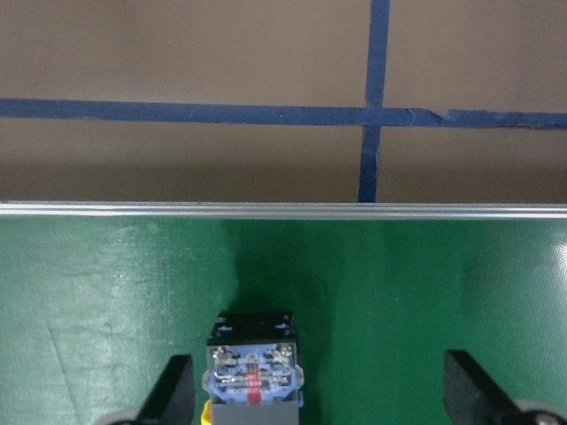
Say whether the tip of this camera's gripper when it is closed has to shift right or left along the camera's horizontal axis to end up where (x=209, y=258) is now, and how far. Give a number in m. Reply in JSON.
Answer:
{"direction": "left", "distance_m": 0.043}

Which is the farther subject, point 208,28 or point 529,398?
point 208,28

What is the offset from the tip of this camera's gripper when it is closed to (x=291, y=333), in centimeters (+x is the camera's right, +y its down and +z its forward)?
(-0.9, -1.1, 0.1)

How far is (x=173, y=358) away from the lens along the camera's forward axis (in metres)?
0.141

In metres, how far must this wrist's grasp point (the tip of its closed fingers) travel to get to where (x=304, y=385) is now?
0.027

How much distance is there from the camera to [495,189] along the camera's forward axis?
23.6cm

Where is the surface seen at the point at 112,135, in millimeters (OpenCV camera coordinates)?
(-95, -43, 226)

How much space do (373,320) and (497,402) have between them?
0.068 metres

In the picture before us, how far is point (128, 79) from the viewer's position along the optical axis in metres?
0.220

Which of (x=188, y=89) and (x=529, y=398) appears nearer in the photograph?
(x=529, y=398)

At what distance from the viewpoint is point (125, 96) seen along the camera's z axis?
22.2 cm

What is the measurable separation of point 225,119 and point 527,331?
0.586 feet

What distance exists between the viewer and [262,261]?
0.559ft

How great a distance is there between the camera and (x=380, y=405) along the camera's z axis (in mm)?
182

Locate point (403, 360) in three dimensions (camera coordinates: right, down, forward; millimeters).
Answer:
(52, 64, 179)

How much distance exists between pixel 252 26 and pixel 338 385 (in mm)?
183

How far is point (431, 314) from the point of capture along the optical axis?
0.176 metres

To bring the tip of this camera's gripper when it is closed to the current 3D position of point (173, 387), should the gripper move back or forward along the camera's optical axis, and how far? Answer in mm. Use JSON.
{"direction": "back", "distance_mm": 39}

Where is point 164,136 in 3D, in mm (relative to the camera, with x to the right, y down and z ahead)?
(-66, -43, 226)

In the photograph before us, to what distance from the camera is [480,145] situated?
23.0cm

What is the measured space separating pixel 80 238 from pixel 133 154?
0.075 metres

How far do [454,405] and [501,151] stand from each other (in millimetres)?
152

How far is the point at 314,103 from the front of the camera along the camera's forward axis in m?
0.224

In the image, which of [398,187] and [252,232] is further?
[398,187]
